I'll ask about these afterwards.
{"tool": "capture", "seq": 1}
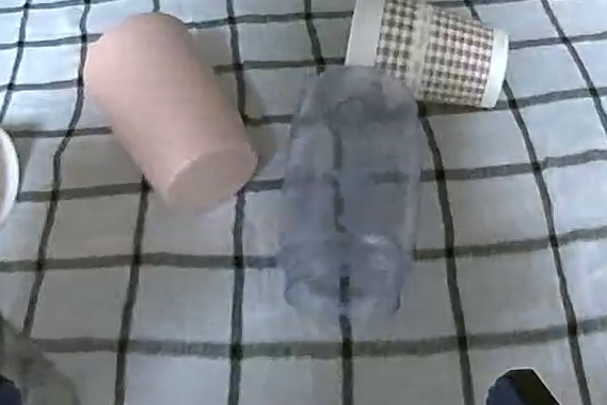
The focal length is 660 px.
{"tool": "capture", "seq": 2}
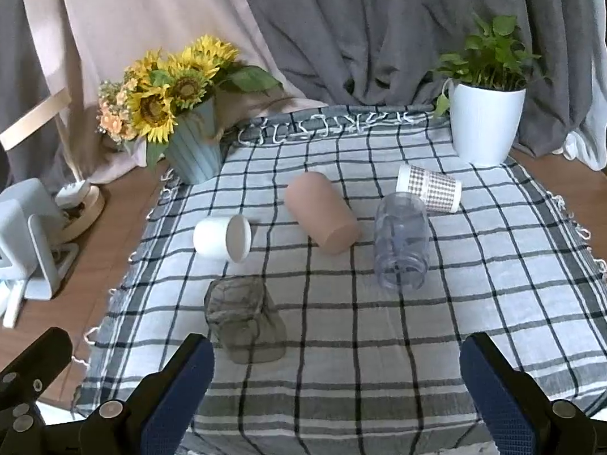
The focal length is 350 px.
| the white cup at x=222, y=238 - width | 0.061 m |
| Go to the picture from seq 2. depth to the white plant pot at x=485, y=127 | 0.534 m |
